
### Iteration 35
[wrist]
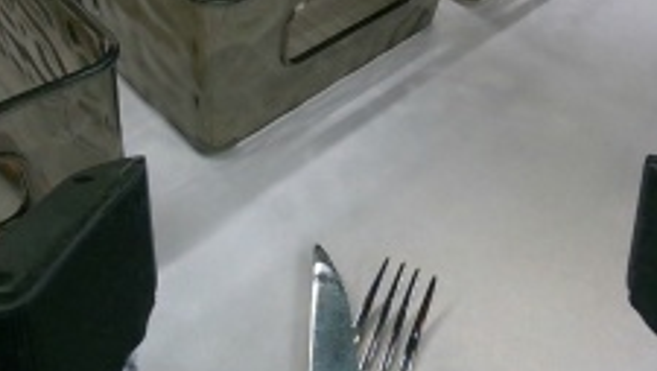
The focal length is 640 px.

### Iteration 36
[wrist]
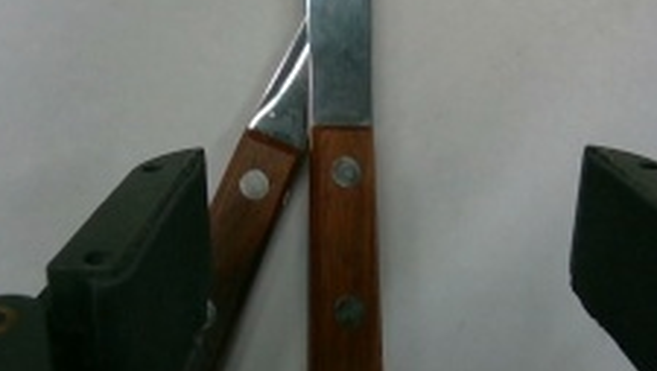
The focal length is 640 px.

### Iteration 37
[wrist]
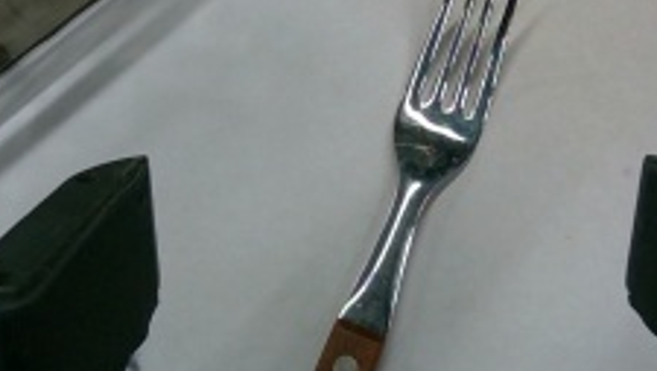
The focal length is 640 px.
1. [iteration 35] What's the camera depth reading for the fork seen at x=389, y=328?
Approx. 21.9 cm
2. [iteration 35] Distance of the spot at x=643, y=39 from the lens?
Approx. 34.5 cm
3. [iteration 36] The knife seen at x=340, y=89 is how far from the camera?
Approx. 13.2 cm
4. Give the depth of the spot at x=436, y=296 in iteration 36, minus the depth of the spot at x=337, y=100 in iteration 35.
-14.6 cm
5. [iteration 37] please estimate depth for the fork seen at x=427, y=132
Approx. 17.5 cm
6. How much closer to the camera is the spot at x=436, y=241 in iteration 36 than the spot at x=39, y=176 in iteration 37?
4.3 cm
